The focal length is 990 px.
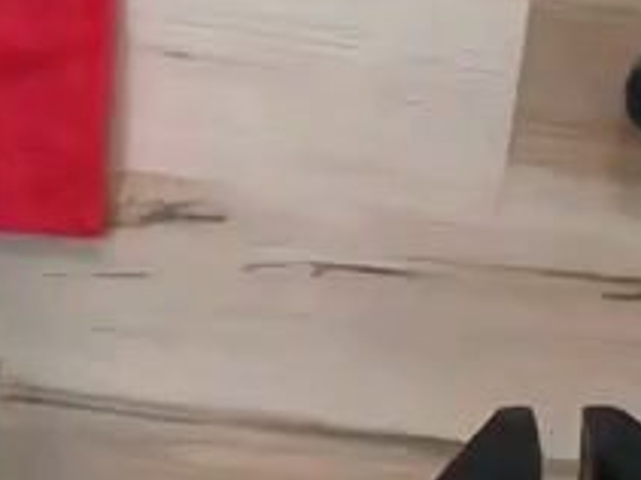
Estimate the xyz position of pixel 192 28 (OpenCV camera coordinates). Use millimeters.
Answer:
(-25, -43, 208)

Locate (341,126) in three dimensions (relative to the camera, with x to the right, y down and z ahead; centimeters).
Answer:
(0.5, -2.3, 20.0)

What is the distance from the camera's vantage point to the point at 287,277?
206 millimetres

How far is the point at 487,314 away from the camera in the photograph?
19.4 centimetres

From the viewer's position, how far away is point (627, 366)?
0.187 m

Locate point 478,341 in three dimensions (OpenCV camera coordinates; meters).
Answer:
(0.032, 0.020, 0.195)

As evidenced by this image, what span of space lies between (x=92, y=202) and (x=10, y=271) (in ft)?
0.087

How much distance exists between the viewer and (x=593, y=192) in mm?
187

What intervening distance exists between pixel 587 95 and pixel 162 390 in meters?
0.107

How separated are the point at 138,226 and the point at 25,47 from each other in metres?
0.043

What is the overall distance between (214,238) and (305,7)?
1.99 inches

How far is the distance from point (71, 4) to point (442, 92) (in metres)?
0.078

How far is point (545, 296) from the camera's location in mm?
191

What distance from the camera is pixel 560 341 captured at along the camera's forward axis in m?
0.190

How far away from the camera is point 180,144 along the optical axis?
21.0 centimetres

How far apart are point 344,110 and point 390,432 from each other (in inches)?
2.60

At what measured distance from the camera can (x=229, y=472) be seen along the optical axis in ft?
0.692

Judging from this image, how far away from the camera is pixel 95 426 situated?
8.62 inches
